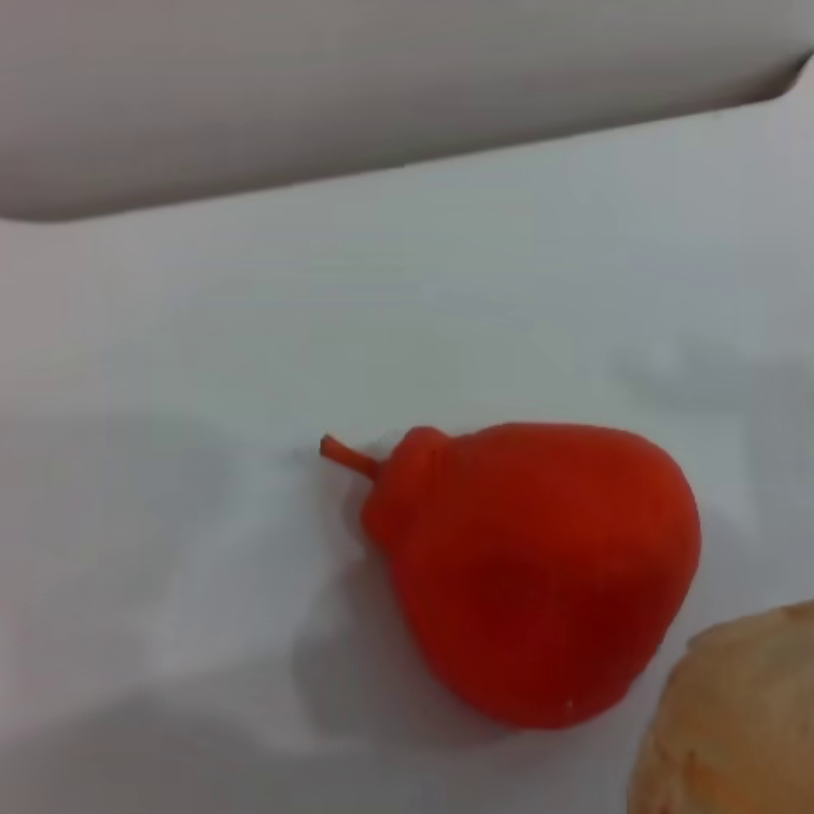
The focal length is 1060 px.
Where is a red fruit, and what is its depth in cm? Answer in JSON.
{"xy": [538, 541], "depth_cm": 25.6}
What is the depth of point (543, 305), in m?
0.362
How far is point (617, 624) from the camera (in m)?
0.255
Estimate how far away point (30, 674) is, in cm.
26.2
